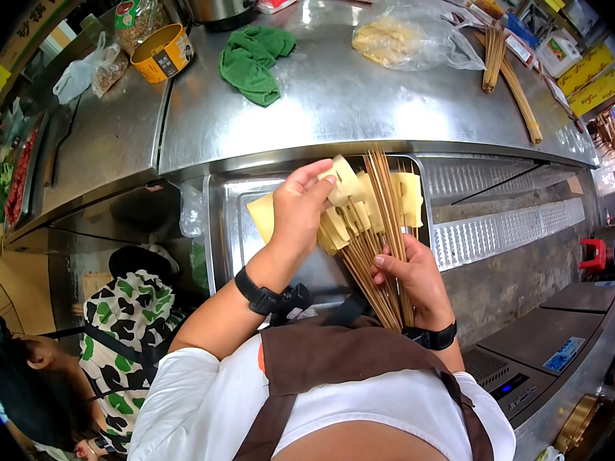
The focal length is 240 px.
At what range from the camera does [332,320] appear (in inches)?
12.15

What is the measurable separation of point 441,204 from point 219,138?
1189 mm

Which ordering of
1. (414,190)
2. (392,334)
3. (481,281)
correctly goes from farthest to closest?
(481,281)
(414,190)
(392,334)

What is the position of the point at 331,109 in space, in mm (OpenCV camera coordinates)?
(36, -184, 326)

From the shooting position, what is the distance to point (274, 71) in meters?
0.340

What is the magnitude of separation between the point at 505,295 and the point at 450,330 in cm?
136.5

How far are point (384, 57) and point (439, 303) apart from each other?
42.0cm

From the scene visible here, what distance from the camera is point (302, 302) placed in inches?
12.14

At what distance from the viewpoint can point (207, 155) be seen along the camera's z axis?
1.037ft

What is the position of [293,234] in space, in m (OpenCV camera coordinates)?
(-0.016, 0.004, 0.265)

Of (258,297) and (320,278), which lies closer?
(258,297)

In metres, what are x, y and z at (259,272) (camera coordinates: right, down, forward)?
(-0.056, 0.048, 0.269)

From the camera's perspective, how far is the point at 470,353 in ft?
2.615

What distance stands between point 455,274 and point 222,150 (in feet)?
4.072

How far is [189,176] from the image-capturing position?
383 mm

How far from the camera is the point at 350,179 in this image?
1.004 ft

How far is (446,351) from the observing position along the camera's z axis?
282 millimetres

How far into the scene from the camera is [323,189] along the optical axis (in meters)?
0.281

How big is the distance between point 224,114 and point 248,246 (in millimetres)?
226

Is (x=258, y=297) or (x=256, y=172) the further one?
(x=256, y=172)

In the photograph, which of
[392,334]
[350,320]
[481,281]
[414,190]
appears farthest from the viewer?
[481,281]

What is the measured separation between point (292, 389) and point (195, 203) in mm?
321

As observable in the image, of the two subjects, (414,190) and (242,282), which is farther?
(414,190)
